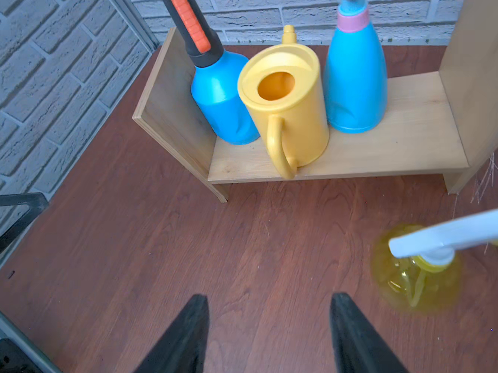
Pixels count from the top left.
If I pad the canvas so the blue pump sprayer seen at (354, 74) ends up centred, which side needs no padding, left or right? left
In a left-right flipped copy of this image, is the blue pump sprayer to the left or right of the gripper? left
